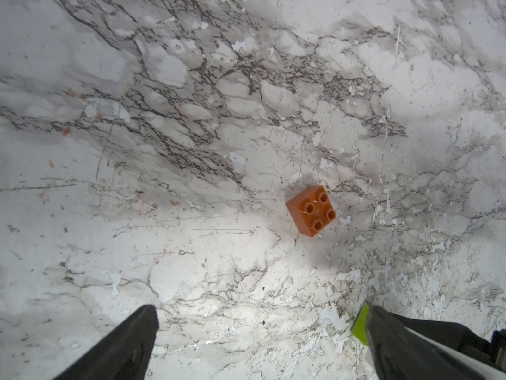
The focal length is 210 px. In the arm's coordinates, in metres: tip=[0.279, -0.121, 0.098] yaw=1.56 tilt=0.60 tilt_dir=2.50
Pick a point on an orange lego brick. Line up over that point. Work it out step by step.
Orange lego brick: at (311, 210)
Spot straight below the gripper: (218, 260)
Error right in the picture ~ 0.073 m
Error up in the picture ~ 0.037 m
Picture right, in the arm's axes = (cos(yaw), sin(yaw)) = (cos(1.56), sin(1.56)) = (0.011, 1.000)
Picture up, in the arm's axes = (-sin(yaw), cos(yaw)) = (-1.000, 0.011)
Move = error right * picture right + error up * picture up = 0.073 * (0.011, 1.000) + 0.037 * (-1.000, 0.011) = (-0.036, 0.073) m
Target = tip + move = (0.279, -0.121) + (-0.036, 0.073) = (0.243, -0.048) m
Distance to move = sqrt((-0.036)**2 + 0.073**2) = 0.081 m
Lined up before moving (within 0.02 m)? 0.081 >= 0.02, so no
